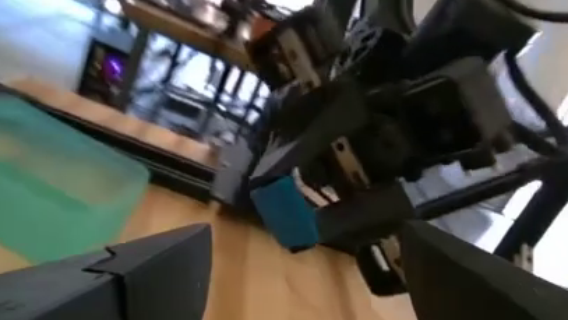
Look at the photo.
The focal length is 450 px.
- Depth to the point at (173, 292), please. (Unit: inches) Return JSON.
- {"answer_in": 3.2}
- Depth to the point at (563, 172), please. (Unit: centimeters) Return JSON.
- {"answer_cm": 61.0}
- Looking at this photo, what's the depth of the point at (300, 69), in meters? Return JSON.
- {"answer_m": 0.273}
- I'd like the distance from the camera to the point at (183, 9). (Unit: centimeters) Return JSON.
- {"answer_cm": 186.4}
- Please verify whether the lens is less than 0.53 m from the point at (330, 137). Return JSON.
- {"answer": true}
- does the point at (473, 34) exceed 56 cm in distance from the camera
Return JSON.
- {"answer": false}
